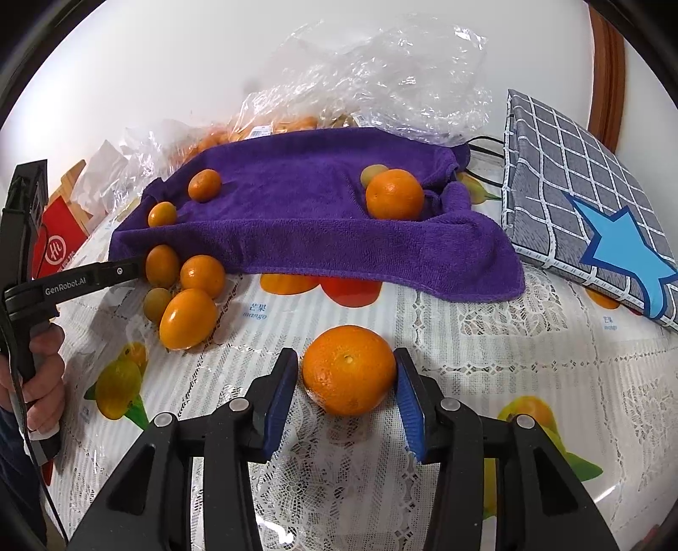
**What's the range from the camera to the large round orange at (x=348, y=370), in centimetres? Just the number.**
9.3

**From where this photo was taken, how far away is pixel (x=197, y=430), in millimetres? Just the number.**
61

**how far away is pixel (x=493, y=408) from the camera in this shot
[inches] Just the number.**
4.0

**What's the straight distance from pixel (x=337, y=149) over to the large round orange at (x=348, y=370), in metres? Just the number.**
0.280

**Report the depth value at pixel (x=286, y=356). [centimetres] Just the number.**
10.4

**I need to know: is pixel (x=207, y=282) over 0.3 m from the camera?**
No

